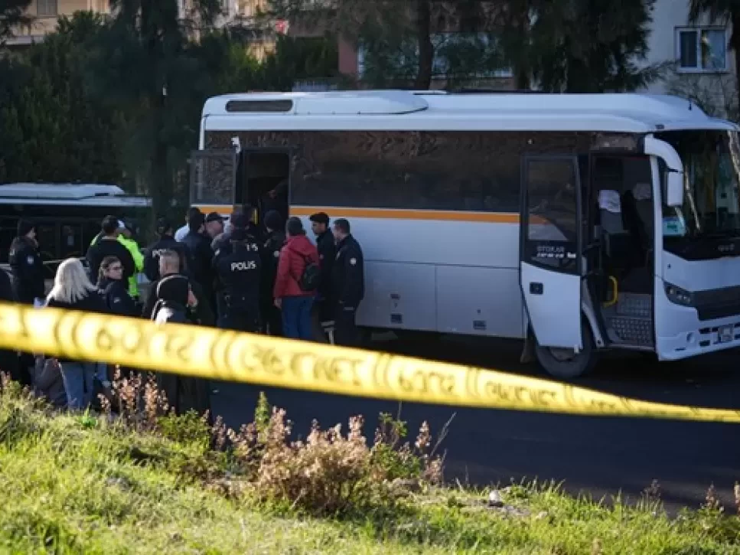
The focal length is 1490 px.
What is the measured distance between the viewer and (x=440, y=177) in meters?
17.0

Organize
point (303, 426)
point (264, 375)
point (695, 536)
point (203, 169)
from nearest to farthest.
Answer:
point (264, 375) < point (695, 536) < point (303, 426) < point (203, 169)

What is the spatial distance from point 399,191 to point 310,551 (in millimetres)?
10801

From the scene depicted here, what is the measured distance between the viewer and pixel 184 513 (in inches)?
291

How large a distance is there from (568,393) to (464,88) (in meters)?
16.8

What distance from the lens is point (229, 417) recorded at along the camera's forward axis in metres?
13.5

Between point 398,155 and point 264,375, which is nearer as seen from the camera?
point 264,375

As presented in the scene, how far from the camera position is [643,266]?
15809mm

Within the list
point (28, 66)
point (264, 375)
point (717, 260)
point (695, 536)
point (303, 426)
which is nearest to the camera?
point (264, 375)

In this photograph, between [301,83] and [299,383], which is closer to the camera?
[299,383]

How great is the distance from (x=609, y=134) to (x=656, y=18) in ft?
80.9

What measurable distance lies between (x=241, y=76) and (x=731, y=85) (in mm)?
10857

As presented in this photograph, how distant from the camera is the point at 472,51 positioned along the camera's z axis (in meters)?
23.8

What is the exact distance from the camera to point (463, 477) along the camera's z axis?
1087cm

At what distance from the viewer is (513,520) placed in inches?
336

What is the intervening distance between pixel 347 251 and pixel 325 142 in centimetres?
189

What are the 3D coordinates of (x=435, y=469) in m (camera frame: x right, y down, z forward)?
(0.39, 1.16, 8.98)

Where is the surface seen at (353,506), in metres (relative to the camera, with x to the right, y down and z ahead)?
(-0.09, 1.26, 8.20)

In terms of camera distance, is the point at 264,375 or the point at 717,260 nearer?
the point at 264,375

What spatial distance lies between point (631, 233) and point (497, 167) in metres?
1.69

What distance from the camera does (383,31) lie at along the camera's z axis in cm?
2297

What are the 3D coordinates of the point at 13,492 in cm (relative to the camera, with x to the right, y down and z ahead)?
(-168, 101, 697)

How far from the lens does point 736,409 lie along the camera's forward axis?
1371 centimetres
